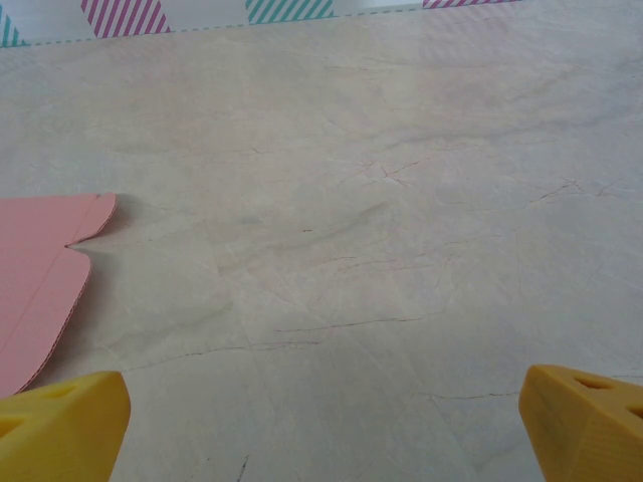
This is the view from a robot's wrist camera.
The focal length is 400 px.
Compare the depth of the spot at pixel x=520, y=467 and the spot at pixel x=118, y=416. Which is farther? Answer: the spot at pixel x=520, y=467
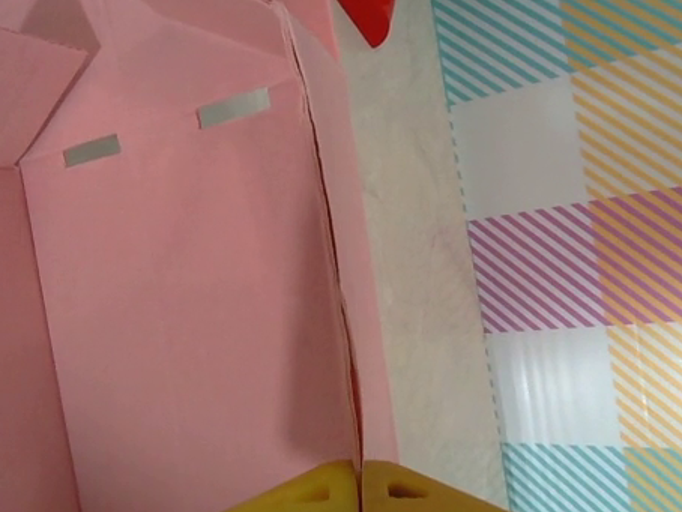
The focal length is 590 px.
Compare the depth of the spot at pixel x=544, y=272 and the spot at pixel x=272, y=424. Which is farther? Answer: the spot at pixel x=544, y=272
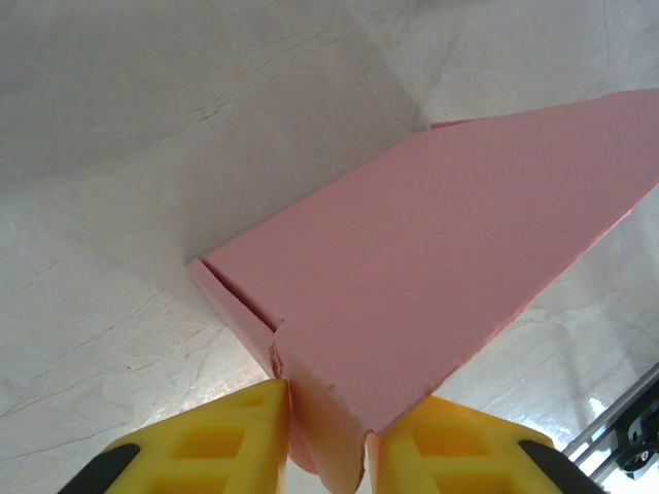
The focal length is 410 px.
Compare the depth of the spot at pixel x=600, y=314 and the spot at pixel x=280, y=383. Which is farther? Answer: the spot at pixel x=600, y=314
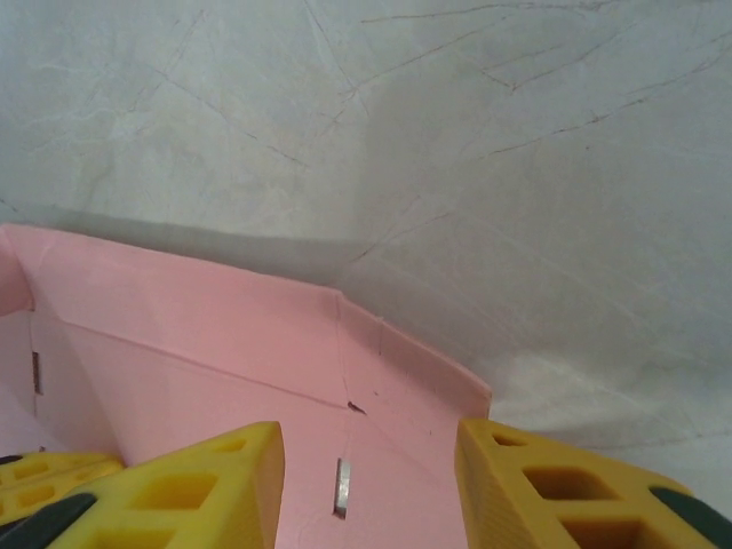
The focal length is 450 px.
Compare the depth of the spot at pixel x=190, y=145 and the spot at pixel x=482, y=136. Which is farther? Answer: the spot at pixel x=190, y=145
